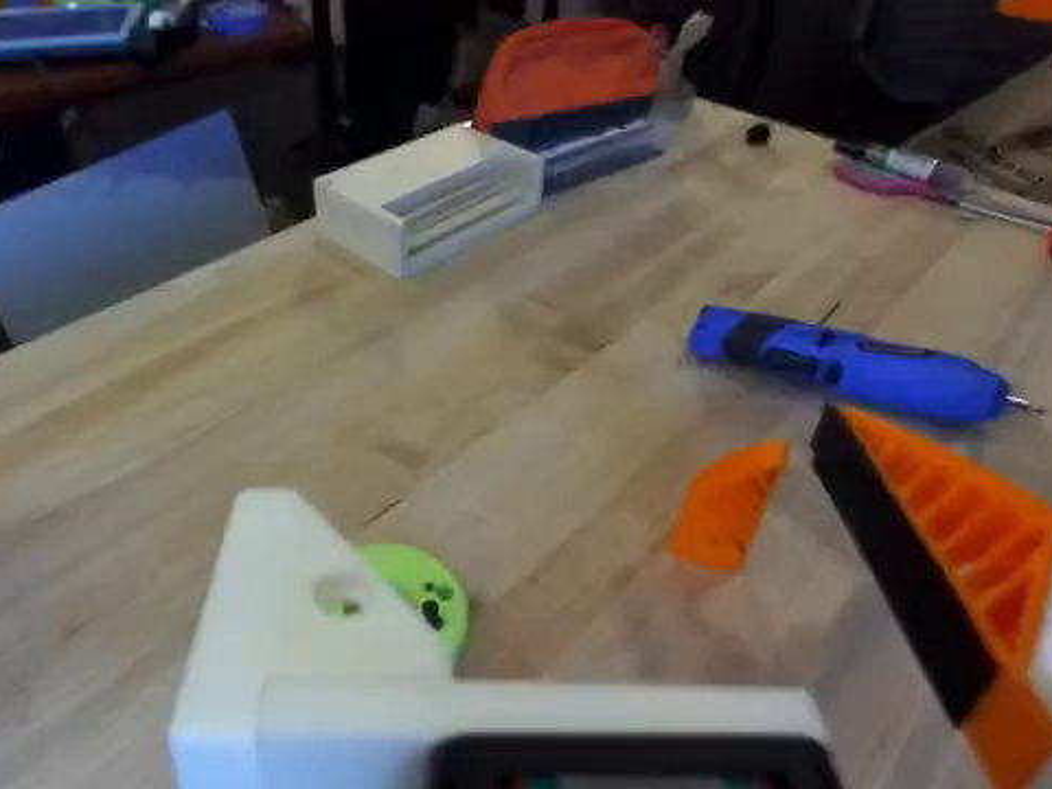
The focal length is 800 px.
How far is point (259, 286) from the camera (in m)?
0.666
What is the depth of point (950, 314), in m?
0.643
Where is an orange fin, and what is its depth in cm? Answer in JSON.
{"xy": [726, 496], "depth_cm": 41.6}
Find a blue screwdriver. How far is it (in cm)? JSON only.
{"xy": [901, 380], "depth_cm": 52.6}
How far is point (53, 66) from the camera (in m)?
1.308
